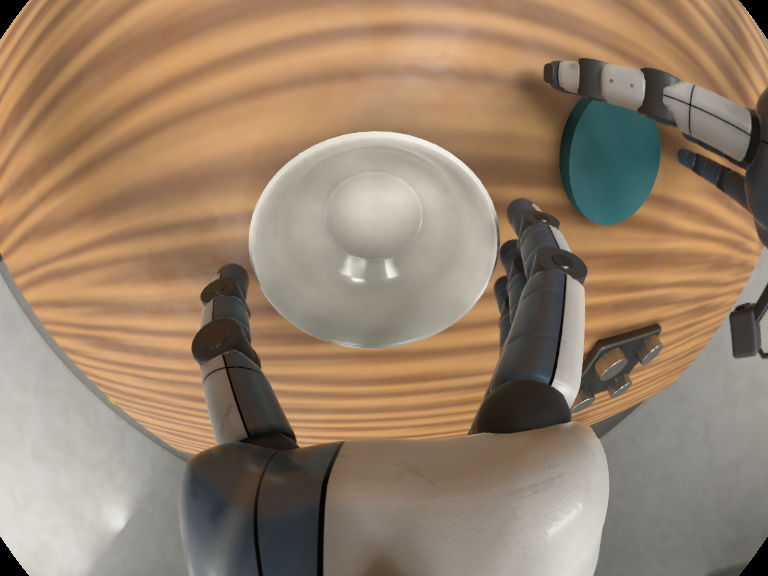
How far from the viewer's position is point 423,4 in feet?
0.298

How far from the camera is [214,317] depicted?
0.308 feet

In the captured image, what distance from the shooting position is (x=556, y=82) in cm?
9.3

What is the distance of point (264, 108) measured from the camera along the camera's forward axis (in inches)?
4.91

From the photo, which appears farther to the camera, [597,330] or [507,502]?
[597,330]

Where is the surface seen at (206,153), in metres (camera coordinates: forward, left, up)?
(0.136, 0.113, 0.086)

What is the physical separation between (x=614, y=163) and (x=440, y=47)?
144mm

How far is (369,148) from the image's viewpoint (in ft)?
0.408

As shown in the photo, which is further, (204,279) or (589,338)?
(589,338)

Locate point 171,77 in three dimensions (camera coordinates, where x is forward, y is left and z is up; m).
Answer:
(0.098, 0.132, 0.131)

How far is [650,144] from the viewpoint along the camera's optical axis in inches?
4.73

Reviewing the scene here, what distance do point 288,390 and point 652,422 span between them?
6080 millimetres

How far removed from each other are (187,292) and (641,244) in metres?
0.444

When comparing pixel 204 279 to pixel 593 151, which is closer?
pixel 593 151

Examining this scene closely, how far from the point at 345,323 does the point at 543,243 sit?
0.121 m

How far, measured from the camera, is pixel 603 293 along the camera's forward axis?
0.232m

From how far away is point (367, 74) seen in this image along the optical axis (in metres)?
0.118

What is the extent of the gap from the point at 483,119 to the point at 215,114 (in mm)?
161

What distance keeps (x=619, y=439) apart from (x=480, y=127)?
22.522 feet

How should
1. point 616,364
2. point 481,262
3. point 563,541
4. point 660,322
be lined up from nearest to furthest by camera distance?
point 563,541, point 481,262, point 616,364, point 660,322

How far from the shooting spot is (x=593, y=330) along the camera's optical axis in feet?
0.889

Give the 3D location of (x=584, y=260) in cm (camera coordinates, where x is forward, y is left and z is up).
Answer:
(20.3, -18.2, 2.5)

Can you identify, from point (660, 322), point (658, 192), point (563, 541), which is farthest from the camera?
point (660, 322)
